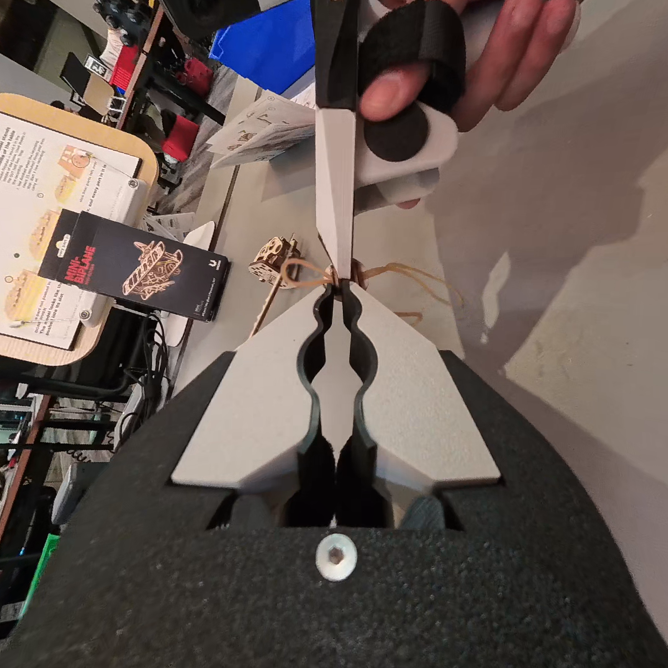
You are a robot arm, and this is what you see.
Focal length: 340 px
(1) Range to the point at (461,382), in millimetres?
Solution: It's about 86 mm away.
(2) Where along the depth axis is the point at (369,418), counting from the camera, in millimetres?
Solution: The depth is 77 mm.
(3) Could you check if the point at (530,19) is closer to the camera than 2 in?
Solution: No
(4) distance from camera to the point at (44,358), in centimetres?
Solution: Looks like 45.5 cm.
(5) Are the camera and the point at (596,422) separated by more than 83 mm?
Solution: Yes
